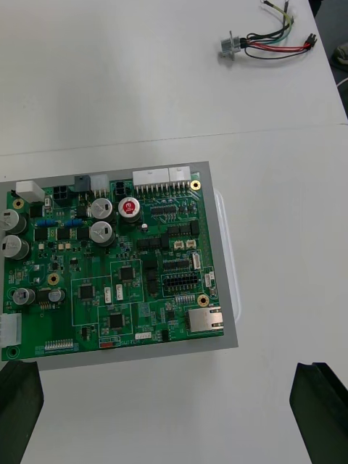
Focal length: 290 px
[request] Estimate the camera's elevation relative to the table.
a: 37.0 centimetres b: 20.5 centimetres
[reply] a
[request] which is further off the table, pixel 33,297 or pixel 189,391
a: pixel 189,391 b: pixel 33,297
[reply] b
